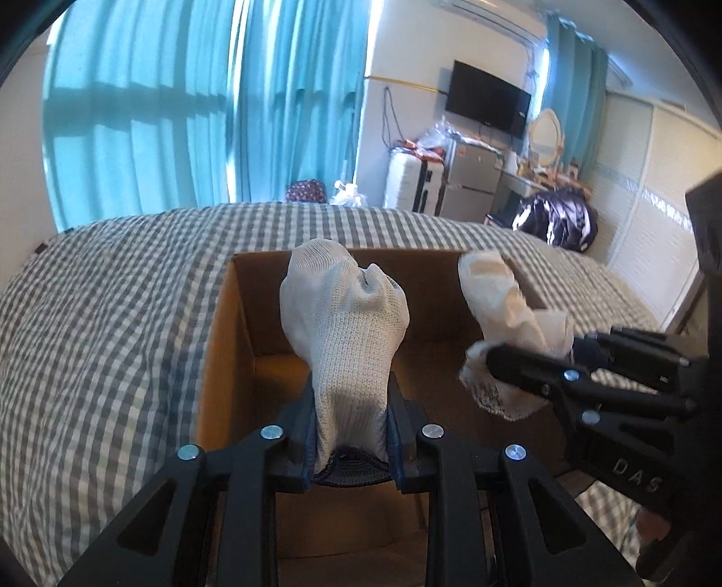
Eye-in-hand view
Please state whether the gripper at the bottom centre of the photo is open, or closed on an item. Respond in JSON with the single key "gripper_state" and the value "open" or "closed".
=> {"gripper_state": "closed"}
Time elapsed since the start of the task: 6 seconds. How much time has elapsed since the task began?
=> 6 seconds
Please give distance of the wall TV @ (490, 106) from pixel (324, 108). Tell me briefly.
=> Just about 1.244 m.
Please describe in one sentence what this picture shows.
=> Black grippers hold bunched white knitted fabric items above an open cardboard box on a checked bed cover, with turquoise curtains and a television in the background.
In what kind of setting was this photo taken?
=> A bedroom
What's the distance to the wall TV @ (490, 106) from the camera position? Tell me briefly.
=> 1.468 m or so.
